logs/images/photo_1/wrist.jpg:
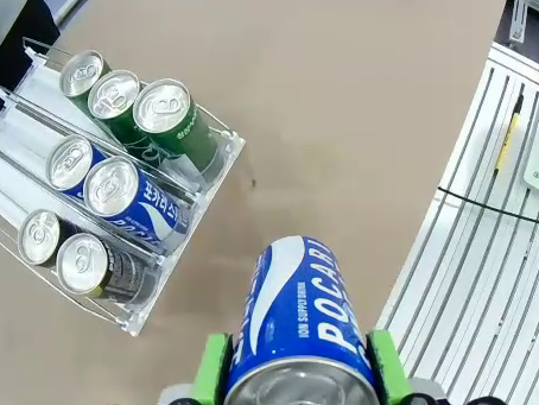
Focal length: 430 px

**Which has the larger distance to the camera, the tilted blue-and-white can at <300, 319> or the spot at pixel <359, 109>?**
spot at pixel <359, 109>

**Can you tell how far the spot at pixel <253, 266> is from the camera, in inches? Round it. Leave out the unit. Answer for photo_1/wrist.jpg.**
18

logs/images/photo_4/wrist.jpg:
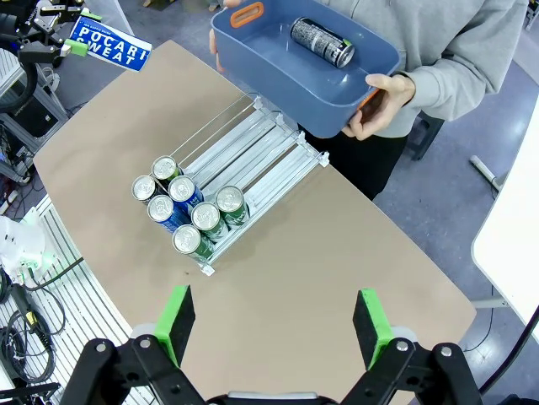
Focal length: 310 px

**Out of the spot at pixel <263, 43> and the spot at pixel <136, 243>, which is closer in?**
spot at pixel <263, 43>

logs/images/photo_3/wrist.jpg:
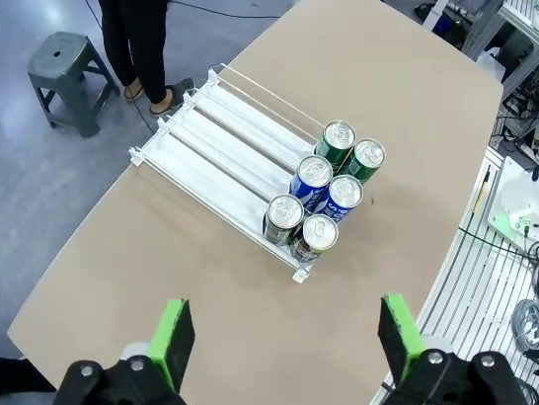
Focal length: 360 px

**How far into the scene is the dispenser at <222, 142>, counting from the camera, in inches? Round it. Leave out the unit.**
26

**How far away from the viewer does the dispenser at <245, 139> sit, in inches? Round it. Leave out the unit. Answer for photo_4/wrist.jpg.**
28

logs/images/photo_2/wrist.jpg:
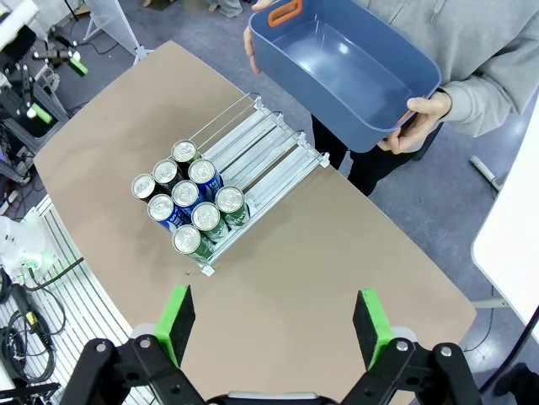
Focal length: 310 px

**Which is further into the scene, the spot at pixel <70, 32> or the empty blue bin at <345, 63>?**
spot at pixel <70, 32>

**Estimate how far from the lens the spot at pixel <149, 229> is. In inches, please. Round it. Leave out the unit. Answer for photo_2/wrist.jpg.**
26

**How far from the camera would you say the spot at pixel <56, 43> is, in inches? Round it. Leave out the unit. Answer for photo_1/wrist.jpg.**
23

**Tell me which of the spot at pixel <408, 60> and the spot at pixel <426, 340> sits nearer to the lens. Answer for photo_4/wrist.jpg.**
spot at pixel <408, 60>

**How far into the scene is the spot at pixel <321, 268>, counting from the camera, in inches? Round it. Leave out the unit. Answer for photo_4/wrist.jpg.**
25

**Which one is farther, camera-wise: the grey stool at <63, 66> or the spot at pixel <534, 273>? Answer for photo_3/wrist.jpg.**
grey stool at <63, 66>

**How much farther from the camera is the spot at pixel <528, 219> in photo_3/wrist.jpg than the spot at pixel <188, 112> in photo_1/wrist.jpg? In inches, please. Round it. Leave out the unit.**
16

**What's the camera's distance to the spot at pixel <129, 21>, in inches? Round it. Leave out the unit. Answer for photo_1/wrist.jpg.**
23

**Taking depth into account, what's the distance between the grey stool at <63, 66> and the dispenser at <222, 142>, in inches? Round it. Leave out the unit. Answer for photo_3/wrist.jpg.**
42

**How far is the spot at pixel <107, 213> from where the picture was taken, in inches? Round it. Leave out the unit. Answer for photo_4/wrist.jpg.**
27

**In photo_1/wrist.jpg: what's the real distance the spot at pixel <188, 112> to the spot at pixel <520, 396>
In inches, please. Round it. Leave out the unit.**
22

